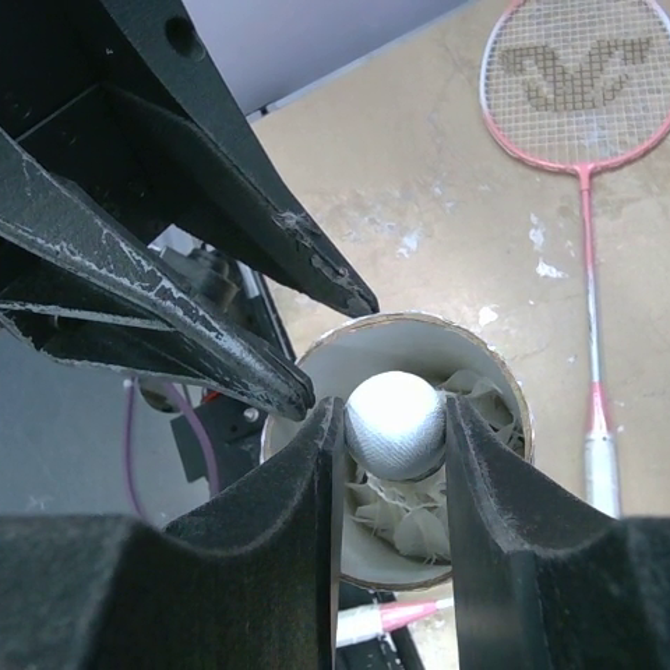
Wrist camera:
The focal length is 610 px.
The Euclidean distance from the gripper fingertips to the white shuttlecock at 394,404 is 0.8 centimetres.
